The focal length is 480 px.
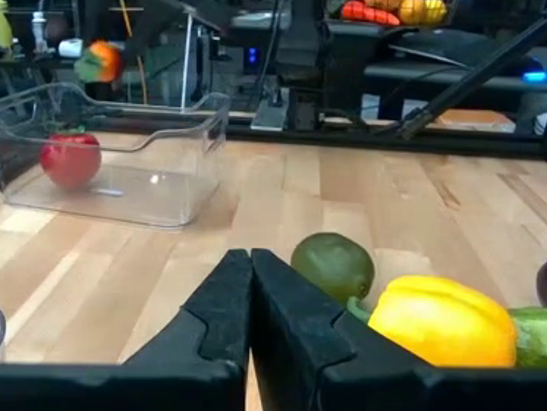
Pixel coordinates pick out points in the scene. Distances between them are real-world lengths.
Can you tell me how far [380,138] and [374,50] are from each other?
1.258ft

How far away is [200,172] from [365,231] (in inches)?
7.18

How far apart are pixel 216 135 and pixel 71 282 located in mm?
222

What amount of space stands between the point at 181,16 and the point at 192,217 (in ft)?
0.66

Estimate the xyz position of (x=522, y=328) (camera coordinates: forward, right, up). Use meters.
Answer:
(0.326, 0.156, -0.077)

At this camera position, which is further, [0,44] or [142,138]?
[0,44]

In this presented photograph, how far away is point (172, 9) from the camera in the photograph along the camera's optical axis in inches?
15.85

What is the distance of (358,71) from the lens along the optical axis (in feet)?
3.45

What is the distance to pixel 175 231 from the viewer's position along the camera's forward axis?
480 millimetres

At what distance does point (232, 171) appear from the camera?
0.64m

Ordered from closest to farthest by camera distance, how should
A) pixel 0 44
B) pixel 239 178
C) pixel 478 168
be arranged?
pixel 239 178 → pixel 478 168 → pixel 0 44

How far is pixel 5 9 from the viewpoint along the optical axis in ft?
6.70

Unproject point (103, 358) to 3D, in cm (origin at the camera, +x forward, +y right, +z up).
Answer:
(31.4, -11.6, -10.5)

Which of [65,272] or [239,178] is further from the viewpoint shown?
[239,178]

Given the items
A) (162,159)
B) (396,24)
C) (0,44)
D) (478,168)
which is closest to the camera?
(162,159)

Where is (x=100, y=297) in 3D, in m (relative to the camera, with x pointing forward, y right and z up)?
(0.372, -0.140, -0.075)

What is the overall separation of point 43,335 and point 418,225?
386 mm

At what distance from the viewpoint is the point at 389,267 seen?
0.45 m

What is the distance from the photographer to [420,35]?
3.740 feet

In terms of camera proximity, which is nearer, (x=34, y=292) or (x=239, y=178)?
(x=34, y=292)

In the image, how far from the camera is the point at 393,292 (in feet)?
0.98

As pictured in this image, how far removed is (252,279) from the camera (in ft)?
0.29

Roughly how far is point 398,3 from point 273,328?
1.19 m
